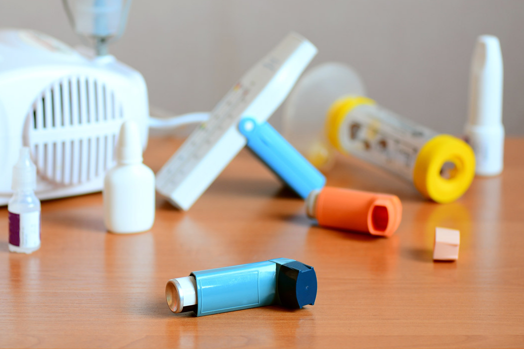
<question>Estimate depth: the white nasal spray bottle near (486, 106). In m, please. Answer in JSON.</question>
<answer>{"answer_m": 0.820}</answer>
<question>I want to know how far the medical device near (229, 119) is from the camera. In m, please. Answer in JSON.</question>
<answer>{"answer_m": 0.744}</answer>
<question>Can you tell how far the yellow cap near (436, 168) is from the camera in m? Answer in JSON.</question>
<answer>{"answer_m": 0.751}</answer>
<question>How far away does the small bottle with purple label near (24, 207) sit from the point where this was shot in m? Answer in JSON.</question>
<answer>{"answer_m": 0.650}</answer>
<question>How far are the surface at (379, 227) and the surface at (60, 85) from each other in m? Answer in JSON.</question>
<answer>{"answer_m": 0.260}</answer>
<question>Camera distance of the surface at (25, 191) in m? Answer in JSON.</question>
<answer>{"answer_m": 0.651}</answer>
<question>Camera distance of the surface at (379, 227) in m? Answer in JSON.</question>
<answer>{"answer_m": 0.697}</answer>
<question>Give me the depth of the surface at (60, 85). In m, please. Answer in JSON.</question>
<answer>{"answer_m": 0.723}</answer>
